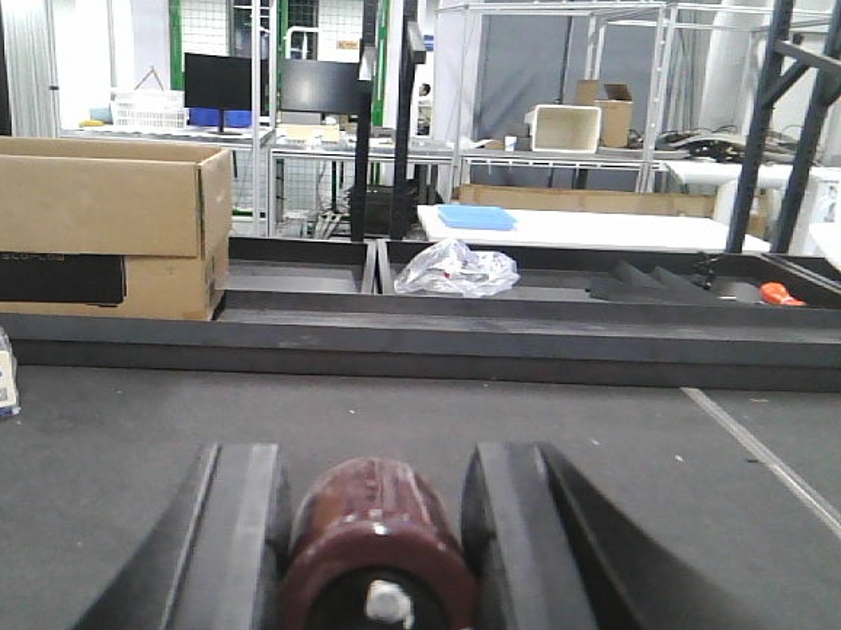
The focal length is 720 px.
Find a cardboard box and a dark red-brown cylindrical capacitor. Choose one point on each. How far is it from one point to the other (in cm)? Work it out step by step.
Cardboard box: at (72, 216), depth ≈ 95.6 cm
Dark red-brown cylindrical capacitor: at (376, 557), depth ≈ 9.1 cm
Gap in the image plane ≈ 42.5 cm
Depth gap = 95.6 − 9.1 = 86.5 cm
Distance = √(gap in the image plane² + depth gap²) = √(42.5² + 86.5²) = 96.4 cm
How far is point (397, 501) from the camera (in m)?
0.098
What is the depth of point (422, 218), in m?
2.181
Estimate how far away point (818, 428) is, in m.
0.920
